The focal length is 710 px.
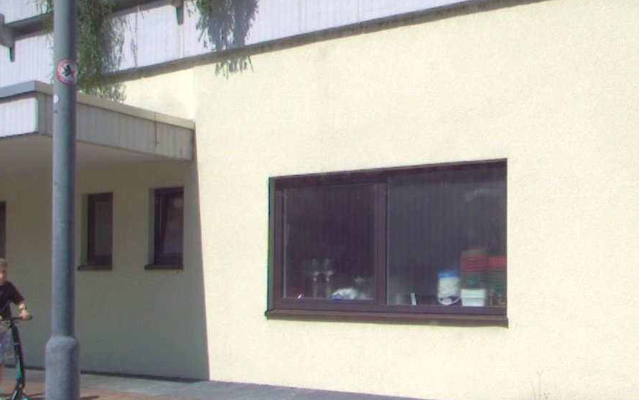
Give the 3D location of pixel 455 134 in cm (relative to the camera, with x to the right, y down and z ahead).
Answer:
(138, -64, 709)

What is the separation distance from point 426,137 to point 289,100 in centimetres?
184

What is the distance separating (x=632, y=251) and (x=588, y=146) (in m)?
1.00

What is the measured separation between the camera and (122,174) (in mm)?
9924

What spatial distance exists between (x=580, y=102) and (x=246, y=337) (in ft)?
15.0

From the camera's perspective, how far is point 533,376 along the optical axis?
6.39 meters

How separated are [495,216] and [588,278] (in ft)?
3.66

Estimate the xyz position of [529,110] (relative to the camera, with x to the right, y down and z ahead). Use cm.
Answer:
(202, -83, 668)

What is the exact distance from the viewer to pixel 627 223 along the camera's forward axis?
605cm

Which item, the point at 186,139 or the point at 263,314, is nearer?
the point at 263,314

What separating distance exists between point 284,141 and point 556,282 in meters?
3.54

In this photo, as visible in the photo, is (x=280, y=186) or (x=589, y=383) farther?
(x=280, y=186)

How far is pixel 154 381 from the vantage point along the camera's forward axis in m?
8.74

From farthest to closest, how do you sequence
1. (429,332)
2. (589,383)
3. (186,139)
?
(186,139) > (429,332) > (589,383)

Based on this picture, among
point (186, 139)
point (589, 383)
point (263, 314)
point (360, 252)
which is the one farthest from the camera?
point (360, 252)

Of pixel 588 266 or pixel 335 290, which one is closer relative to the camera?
pixel 588 266

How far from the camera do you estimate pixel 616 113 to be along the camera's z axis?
6192 millimetres

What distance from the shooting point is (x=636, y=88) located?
6109mm

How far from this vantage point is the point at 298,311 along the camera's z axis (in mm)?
8120

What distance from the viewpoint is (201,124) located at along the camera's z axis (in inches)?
361

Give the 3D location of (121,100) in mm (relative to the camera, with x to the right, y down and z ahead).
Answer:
(-2602, -1262, 10073)

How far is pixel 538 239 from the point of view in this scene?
652 cm

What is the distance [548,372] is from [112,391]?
187 inches
